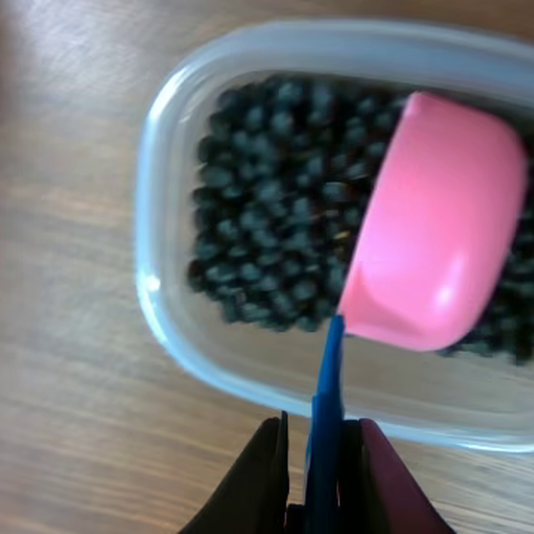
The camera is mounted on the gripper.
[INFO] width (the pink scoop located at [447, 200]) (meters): 0.046
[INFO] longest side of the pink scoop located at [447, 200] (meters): 0.078
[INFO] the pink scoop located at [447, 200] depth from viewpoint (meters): 0.141
